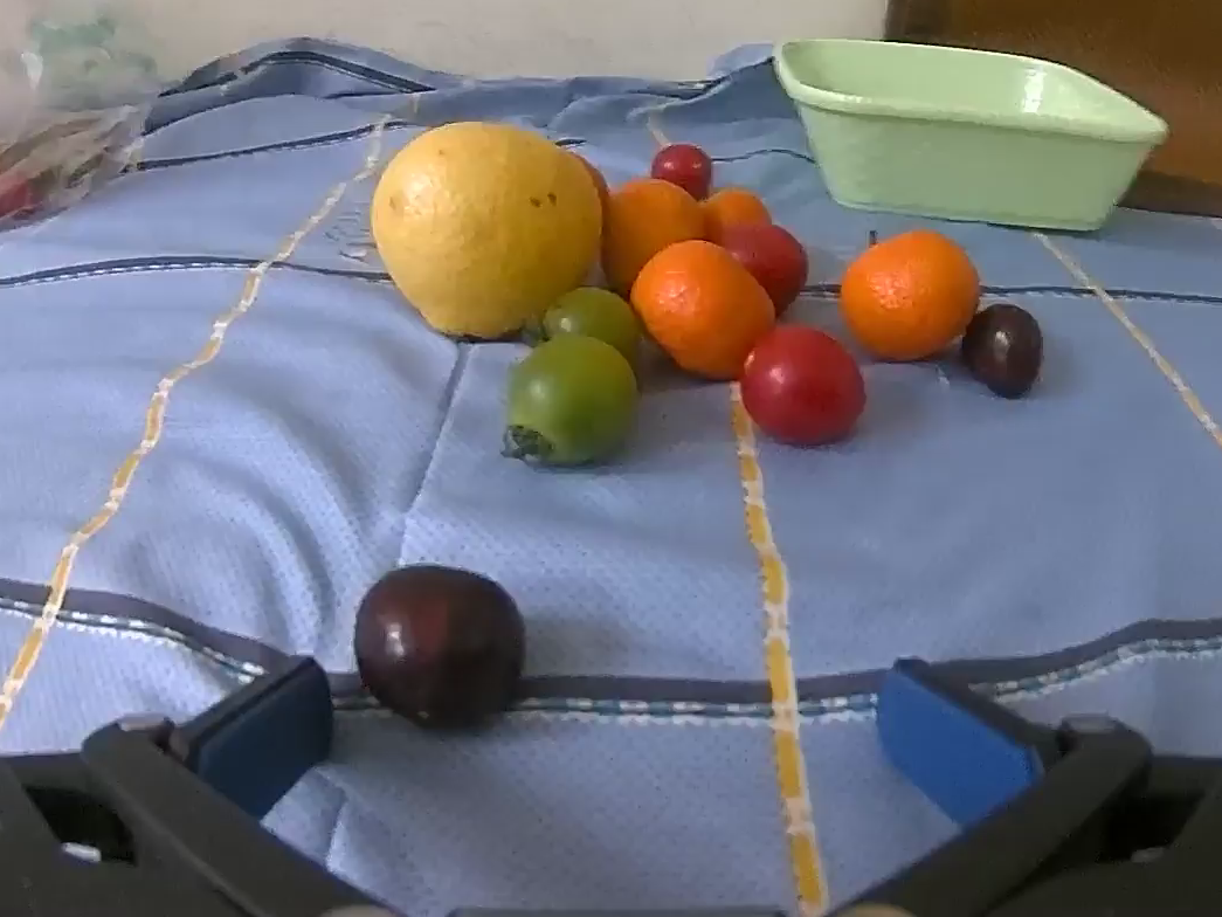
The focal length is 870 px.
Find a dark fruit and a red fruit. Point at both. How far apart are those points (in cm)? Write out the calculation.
Dark fruit: at (434, 632), depth ≈ 13.0 cm
Red fruit: at (805, 394), depth ≈ 19.5 cm
Gap across the image ≈ 8.2 cm
Depth gap = 19.5 - 13.0 = 6.5 cm
Straight-line distance = √(gap across the image² + depth gap²) = √(8.2² + 6.5²) = 10.5 cm
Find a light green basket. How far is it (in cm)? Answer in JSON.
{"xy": [922, 130], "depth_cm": 31.3}
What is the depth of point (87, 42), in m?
0.38
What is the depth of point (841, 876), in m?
0.12
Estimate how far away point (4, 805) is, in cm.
6.5
